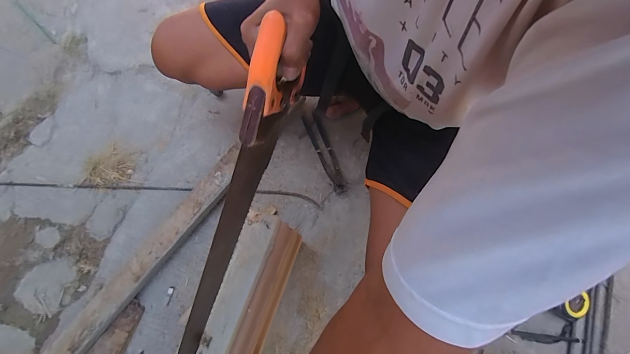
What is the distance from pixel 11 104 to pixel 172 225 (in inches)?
23.07

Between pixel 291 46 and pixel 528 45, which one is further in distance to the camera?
pixel 291 46

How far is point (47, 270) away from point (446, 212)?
0.824 meters

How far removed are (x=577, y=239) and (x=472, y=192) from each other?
42mm

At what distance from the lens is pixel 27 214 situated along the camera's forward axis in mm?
680

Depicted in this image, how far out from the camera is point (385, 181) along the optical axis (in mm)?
466

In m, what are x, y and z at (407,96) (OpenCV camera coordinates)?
(0.095, -0.083, 0.313)

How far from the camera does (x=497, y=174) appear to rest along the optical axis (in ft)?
0.438

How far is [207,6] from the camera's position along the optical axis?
54.1 centimetres

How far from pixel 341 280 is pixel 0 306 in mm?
692

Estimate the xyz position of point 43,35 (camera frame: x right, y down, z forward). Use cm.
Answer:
(-77.5, -40.4, 87.2)

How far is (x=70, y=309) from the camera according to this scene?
2.035ft

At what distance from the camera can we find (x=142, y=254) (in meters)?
0.634

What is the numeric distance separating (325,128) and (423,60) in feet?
1.762

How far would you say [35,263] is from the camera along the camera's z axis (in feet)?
2.142

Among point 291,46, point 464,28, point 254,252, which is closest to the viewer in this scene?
point 464,28

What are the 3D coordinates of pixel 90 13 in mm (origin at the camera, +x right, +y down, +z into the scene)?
(-654, -476, 890)

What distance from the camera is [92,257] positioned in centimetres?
65.9

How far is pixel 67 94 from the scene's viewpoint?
2.651 ft

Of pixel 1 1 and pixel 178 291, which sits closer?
pixel 178 291

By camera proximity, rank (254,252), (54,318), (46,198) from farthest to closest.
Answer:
(46,198) > (54,318) > (254,252)

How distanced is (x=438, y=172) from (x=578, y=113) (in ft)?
0.260
